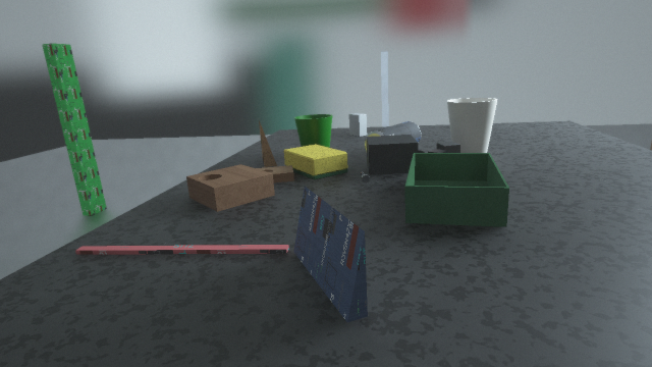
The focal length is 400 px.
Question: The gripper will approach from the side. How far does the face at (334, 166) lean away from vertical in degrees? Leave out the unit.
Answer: 1

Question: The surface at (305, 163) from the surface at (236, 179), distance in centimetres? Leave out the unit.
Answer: 14

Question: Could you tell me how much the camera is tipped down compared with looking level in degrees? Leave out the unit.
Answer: 16

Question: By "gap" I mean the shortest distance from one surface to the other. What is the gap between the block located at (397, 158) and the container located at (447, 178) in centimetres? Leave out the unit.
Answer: 5

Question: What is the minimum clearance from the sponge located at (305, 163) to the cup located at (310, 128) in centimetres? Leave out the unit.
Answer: 3

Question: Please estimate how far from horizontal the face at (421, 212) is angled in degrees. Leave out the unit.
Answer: 90

